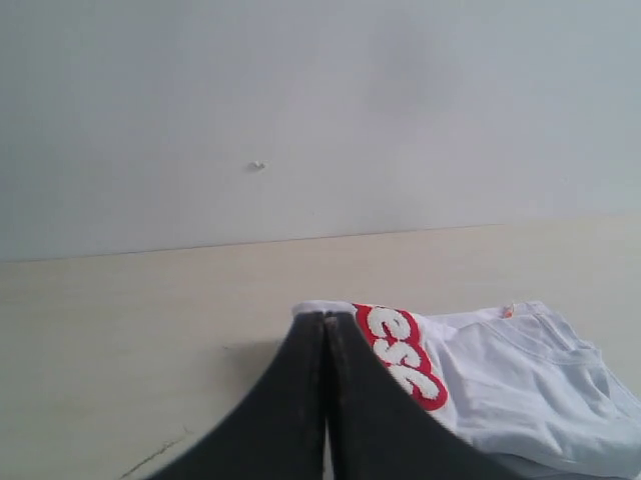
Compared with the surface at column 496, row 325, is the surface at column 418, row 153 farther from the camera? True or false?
true
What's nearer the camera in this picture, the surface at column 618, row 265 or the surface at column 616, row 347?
The surface at column 616, row 347 is nearer the lens.
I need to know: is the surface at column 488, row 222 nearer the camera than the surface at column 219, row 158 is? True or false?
false
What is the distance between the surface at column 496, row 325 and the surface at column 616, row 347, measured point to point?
Roughly 14.8 cm in a straight line.
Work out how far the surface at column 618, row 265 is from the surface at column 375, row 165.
40.2 cm or so.
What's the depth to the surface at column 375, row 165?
73.8 cm or so.
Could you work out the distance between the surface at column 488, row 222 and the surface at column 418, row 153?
Roughly 21.5 cm in a straight line.
